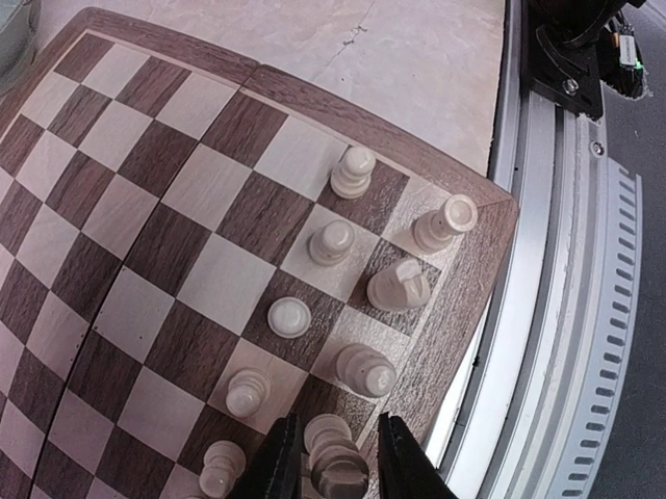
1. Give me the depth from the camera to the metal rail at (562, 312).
178 mm
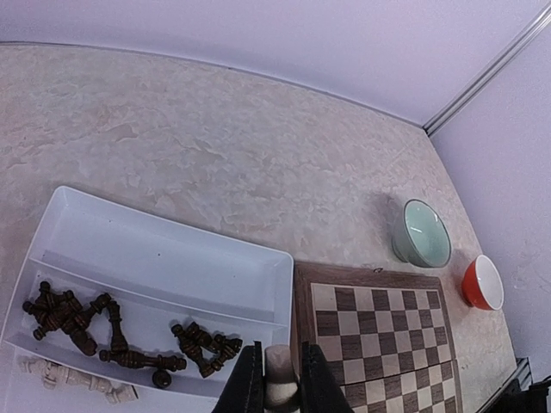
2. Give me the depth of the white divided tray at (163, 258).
303 mm
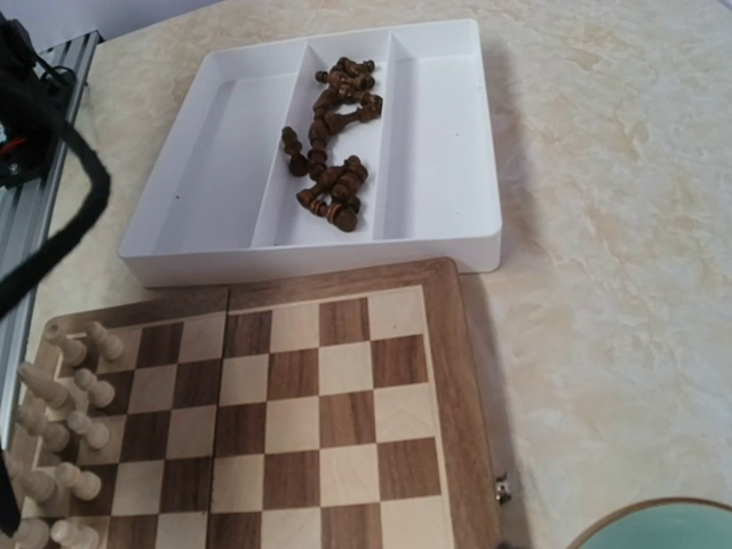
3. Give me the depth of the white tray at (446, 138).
456 mm
